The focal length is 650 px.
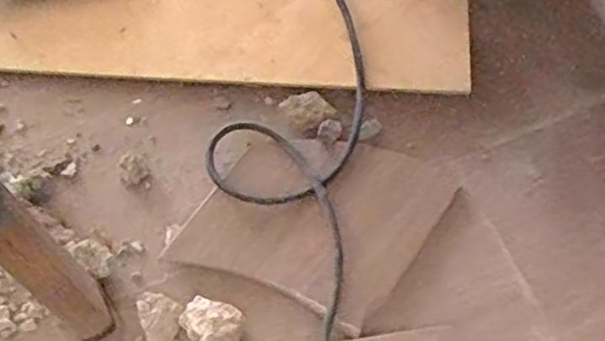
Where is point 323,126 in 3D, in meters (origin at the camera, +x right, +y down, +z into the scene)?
(0.016, -0.033, 0.502)

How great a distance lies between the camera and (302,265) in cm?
46.7

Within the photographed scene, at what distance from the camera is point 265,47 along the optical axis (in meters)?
0.53

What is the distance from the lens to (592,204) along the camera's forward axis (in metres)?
0.50

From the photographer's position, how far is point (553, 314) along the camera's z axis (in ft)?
1.54

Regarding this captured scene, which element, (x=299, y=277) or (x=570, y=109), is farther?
(x=570, y=109)

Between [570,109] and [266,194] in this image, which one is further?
[570,109]

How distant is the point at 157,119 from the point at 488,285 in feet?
0.93

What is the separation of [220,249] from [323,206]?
0.08 meters

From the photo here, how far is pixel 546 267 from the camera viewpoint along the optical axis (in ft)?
1.59

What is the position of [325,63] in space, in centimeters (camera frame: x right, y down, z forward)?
(1.8, -8.6, 52.5)

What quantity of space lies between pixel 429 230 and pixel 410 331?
0.260 ft

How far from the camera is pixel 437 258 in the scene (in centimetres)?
47.4

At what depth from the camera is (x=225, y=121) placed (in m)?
0.51

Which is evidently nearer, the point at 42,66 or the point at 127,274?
the point at 127,274

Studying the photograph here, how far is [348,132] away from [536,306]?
188 millimetres

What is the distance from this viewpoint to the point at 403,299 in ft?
1.49

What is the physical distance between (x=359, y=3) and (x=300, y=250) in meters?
0.22

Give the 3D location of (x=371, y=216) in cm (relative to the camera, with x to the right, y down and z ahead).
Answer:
(5.1, 3.5, 47.8)

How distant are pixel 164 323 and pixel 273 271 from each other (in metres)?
0.09

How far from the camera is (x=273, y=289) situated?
1.509ft
